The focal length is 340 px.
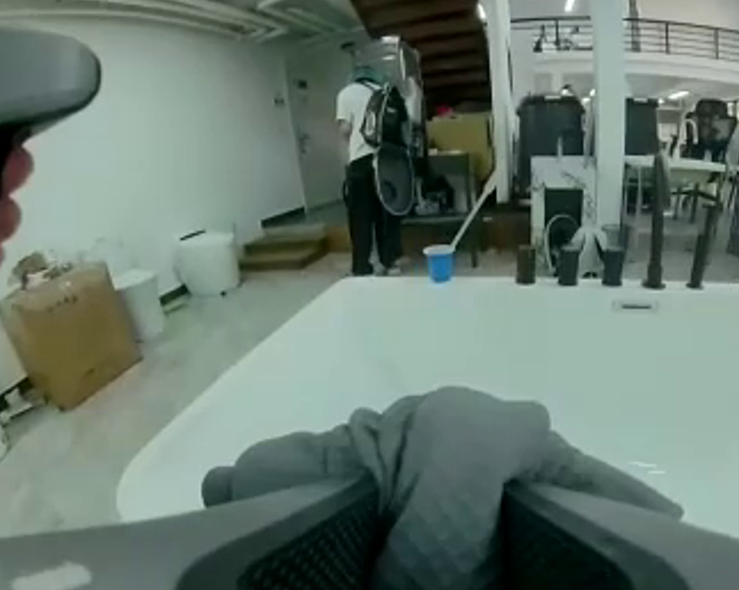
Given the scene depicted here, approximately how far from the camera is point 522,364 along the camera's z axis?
743 millimetres

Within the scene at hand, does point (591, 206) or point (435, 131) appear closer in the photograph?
point (591, 206)

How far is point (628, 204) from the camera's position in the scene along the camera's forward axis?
2.341 metres

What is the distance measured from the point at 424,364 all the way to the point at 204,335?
193.3 centimetres

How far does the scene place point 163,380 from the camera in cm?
185.0

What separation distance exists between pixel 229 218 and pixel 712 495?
4.141m

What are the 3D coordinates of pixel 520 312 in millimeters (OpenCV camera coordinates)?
(338, 37, 727)

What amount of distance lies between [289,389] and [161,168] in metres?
3.126

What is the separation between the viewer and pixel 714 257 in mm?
2046

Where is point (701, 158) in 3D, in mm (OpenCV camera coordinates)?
(3050, -1374, 2242)

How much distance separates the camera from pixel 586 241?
1839mm

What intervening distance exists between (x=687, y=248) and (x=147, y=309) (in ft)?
14.314

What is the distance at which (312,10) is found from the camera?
3343mm

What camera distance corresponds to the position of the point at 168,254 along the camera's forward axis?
3.054 metres

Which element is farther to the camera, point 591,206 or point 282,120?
point 282,120

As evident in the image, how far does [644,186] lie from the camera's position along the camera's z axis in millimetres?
2276

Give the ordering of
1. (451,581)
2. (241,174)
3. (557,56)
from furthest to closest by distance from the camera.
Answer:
(557,56) → (241,174) → (451,581)
